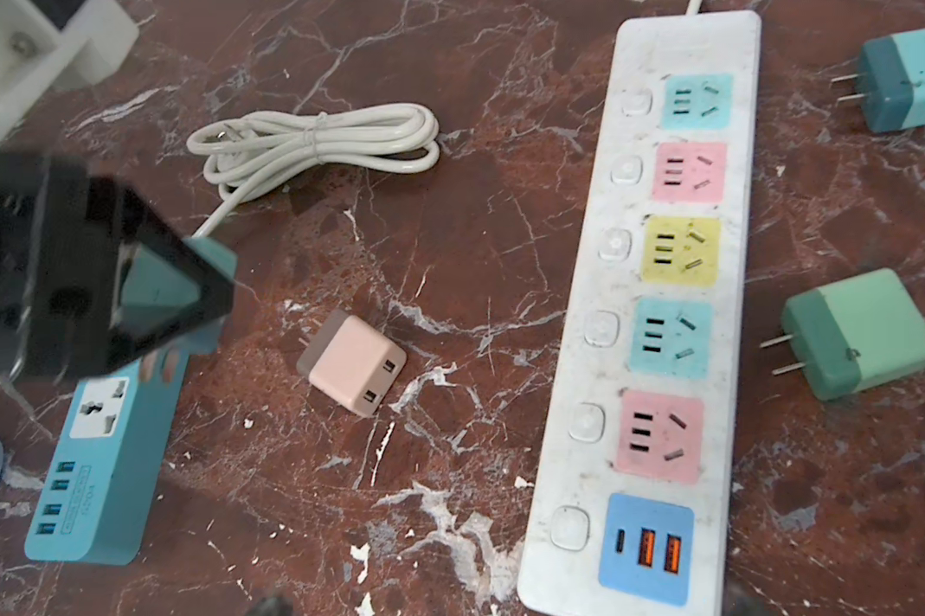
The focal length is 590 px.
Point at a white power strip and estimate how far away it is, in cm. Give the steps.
Pixel: (667, 305)
Edge pixels: (565, 327), (739, 343)
Span in pixels = √((739 - 565)² + (343 - 327)²) = 175 px
Physical span ≈ 7.8 cm
Depth = focal length · physical span / span in pixels = 590 · 7.8 / 175 = 26.3 cm
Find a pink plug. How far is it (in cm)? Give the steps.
Pixel: (356, 368)
Edge pixels: (314, 337), (390, 388)
Span in pixels = √((390 - 314)² + (388 - 337)²) = 92 px
Physical span ≈ 5.0 cm
Depth = focal length · physical span / span in pixels = 590 · 5.0 / 92 = 32.1 cm
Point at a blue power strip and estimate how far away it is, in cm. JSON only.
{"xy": [100, 477], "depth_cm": 32.8}
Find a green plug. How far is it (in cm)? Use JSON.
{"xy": [860, 334], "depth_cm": 24.5}
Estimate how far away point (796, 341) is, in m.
0.261
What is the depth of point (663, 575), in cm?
22.8
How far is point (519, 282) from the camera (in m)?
0.335
